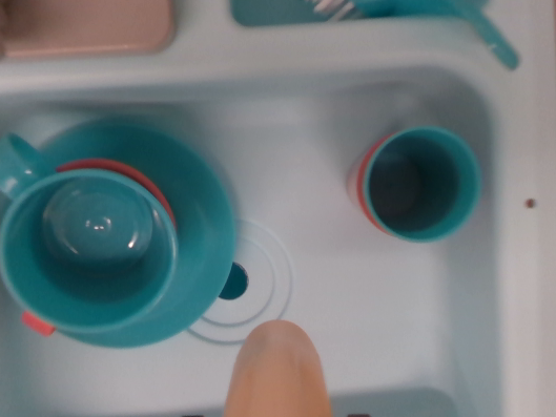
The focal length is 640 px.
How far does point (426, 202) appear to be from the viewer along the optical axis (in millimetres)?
267

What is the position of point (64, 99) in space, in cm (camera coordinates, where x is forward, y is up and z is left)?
(24.2, 4.1, 8.0)

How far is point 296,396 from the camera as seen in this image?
13.3 cm

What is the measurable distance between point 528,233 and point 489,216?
15 mm

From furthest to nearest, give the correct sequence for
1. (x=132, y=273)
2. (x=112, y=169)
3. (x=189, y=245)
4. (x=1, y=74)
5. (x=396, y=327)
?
(x=396, y=327)
(x=189, y=245)
(x=132, y=273)
(x=112, y=169)
(x=1, y=74)

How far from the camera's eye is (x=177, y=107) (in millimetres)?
281

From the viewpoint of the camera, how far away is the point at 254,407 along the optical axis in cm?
13.1

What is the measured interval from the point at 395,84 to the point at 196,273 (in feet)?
0.387

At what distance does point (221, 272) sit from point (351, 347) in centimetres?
7.3

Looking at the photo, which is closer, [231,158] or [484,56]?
[484,56]

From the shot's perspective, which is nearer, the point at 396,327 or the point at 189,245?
the point at 189,245

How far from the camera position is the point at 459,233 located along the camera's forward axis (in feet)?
0.898

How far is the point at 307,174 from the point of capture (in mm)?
292

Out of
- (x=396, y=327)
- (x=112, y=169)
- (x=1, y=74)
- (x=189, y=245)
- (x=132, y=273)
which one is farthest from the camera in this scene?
(x=396, y=327)

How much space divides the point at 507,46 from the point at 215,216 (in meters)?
0.137

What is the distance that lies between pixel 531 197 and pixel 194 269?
14.1 centimetres

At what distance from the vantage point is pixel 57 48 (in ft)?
0.673

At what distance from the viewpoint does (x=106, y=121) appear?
276 millimetres

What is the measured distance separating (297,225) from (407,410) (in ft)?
0.334

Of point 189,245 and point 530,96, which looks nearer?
point 530,96

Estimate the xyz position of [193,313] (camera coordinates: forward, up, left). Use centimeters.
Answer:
(28.3, -4.6, 3.7)

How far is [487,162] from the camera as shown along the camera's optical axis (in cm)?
24.2

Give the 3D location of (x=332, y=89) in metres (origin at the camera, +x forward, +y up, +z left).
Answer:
(0.270, 0.050, -0.023)
